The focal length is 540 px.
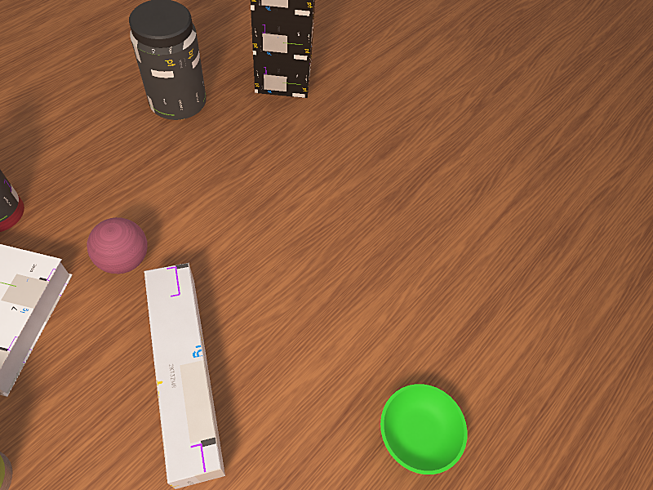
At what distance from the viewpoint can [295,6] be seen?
59.3 centimetres

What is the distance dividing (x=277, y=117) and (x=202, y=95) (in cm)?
9.5

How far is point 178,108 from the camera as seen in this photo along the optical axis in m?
0.649

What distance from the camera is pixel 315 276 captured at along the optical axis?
1.894ft

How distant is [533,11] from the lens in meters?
0.841

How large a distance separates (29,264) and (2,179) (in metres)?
0.096

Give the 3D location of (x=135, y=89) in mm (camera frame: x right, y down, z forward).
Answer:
(-245, -199, 694)

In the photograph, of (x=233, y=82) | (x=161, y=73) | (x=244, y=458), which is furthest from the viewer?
(x=233, y=82)

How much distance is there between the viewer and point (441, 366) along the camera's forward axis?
0.537 metres

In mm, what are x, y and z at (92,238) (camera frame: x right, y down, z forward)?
(-226, -7, 523)

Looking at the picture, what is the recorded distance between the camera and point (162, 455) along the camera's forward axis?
1.563 ft

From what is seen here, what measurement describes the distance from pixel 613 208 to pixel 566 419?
276mm

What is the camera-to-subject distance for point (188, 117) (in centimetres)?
66.8

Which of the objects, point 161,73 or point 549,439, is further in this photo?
point 161,73

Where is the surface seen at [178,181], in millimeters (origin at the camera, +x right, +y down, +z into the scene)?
(-171, -73, 626)

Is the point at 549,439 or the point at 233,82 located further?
the point at 233,82

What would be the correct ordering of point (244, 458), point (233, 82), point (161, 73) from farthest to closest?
1. point (233, 82)
2. point (161, 73)
3. point (244, 458)

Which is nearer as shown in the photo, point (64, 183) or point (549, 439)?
point (549, 439)

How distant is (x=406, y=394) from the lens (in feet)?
1.652

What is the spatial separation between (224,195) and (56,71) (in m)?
0.296

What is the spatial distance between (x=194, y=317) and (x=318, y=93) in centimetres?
36.0

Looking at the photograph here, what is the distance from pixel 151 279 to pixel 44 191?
0.196 meters

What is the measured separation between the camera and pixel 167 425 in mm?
451
